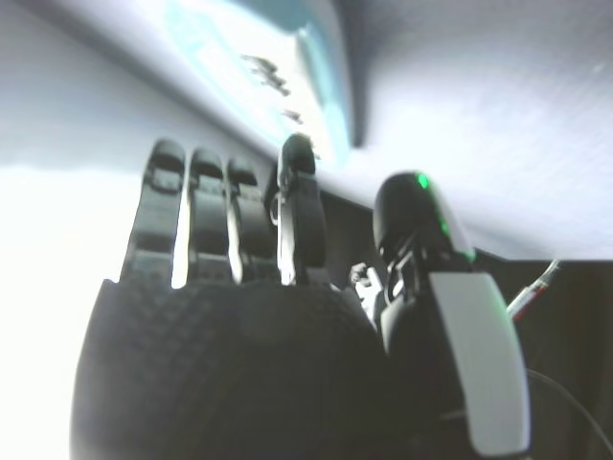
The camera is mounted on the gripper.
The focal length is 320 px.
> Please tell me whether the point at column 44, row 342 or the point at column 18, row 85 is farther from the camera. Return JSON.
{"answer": "point at column 44, row 342"}
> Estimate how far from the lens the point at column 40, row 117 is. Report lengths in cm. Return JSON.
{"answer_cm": 32.8}
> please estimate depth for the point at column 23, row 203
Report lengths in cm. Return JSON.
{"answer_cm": 33.4}
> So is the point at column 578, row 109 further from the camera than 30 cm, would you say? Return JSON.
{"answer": false}
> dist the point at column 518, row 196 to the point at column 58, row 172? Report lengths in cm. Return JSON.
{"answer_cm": 47.3}
